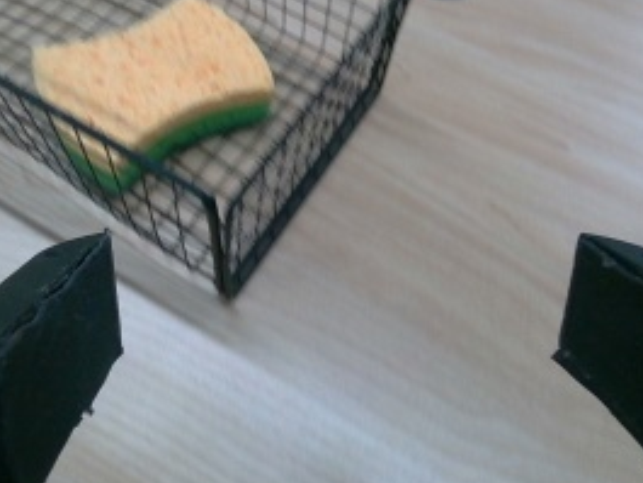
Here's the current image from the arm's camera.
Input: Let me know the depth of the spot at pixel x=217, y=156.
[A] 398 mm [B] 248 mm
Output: [B]
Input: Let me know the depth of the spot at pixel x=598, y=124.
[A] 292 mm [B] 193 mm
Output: [A]
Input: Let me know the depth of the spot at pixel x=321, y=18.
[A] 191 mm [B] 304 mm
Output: [B]
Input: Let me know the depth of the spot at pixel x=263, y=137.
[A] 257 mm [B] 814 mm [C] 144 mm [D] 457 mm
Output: [A]
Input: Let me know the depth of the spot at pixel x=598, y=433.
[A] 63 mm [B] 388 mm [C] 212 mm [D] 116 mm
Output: [C]
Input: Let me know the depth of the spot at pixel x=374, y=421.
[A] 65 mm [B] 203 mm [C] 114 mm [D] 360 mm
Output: [B]
